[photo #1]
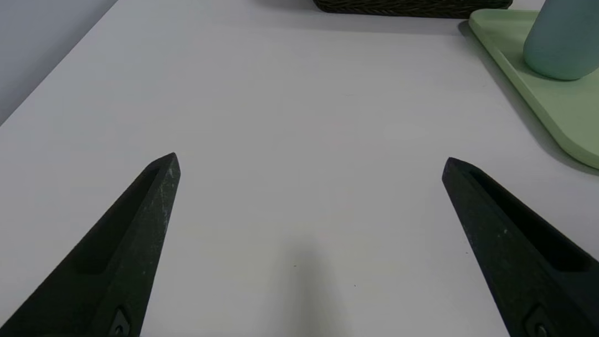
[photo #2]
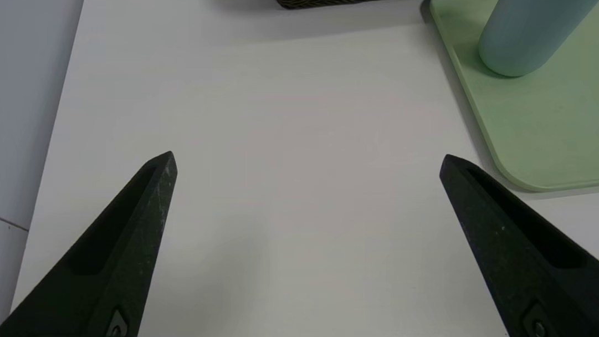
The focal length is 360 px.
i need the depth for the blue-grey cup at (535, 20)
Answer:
31 cm
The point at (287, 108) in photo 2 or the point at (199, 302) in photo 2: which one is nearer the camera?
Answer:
the point at (199, 302) in photo 2
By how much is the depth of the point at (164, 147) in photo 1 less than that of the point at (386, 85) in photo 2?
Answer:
12 cm
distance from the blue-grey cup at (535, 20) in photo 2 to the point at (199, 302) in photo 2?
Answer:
37 cm
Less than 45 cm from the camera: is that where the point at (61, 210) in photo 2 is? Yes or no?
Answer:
yes
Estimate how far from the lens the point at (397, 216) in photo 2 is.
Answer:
31 cm
